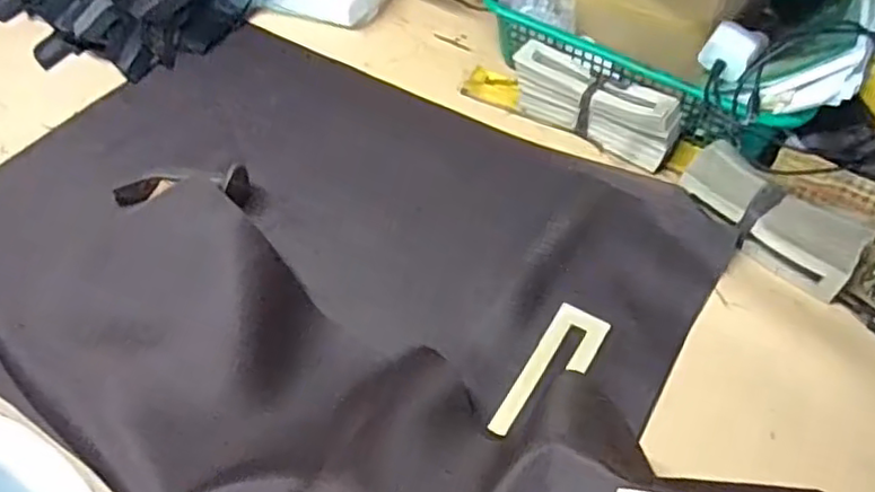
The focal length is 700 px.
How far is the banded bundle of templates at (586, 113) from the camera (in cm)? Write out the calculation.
Edges: (511, 67), (678, 137)
Actual span ≈ 18.0 cm
Apparent span = sqrt((678 - 511)^2 + (137 - 67)^2) = 181 px
Depth = focal length * actual span / apparent span = 700 * 18.0 / 181 = 69.6 cm
